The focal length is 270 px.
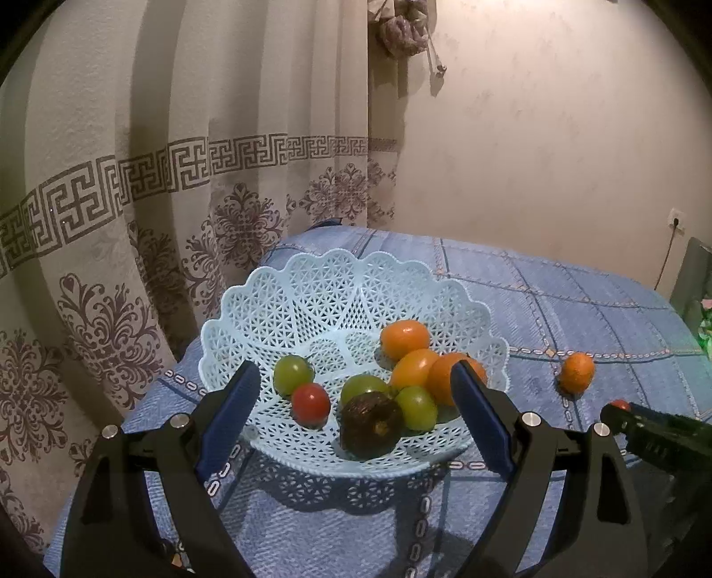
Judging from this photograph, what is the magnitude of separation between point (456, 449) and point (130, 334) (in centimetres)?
24.3

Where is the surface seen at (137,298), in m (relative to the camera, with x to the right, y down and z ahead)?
(-0.178, 0.006, 0.175)

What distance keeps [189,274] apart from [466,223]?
1.058 metres

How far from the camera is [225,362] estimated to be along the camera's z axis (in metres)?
0.172

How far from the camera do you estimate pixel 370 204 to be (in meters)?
1.066

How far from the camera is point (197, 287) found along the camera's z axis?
0.838ft

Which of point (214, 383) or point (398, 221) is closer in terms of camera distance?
point (214, 383)

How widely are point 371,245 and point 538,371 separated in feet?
1.016

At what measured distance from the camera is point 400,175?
41.02 inches

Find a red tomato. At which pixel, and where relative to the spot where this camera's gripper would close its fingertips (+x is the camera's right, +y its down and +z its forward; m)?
(310, 403), offset (-0.027, 0.037, 0.032)

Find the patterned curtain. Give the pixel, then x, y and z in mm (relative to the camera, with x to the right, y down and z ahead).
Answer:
(134, 222), at (-239, -75, 221)

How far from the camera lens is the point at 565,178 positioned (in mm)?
800

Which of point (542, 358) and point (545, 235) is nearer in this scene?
point (542, 358)

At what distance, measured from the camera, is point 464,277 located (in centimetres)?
35.0

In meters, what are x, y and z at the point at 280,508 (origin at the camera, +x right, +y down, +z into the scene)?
(-0.042, 0.127, 0.119)

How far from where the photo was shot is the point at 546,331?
0.846ft

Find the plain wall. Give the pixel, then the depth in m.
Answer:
(556,156), 0.773 m

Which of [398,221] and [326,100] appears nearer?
[326,100]

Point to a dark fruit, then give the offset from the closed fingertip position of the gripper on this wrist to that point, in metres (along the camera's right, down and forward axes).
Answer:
(372, 425), offset (0.010, 0.036, 0.001)

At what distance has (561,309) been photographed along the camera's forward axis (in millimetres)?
294

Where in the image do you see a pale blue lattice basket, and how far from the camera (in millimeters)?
[312, 307], 260 millimeters

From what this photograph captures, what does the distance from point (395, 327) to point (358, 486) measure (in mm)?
123
